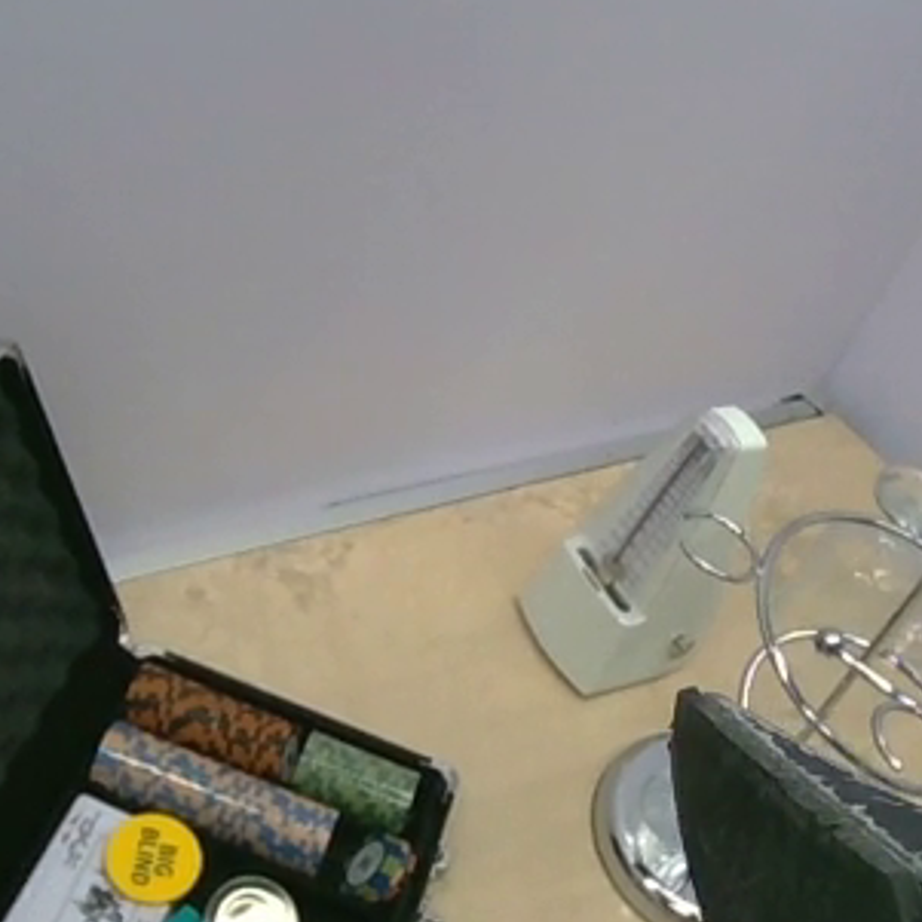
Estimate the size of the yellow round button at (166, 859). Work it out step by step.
Physical size ≈ 4.9 cm
Edges: (105, 859), (200, 859)
Apparent size = 200 - 105 = 95 px
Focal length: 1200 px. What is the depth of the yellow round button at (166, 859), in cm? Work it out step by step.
Depth = focal length · physical size / apparent size = 1200 · 4.9 / 95 = 61.9 cm
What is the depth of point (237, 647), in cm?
77.0
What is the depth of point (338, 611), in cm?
81.1
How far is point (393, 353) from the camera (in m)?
0.820
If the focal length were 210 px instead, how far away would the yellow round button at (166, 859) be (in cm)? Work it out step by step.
Depth = focal length · physical size / apparent size = 210 · 4.9 / 95 = 10.8 cm
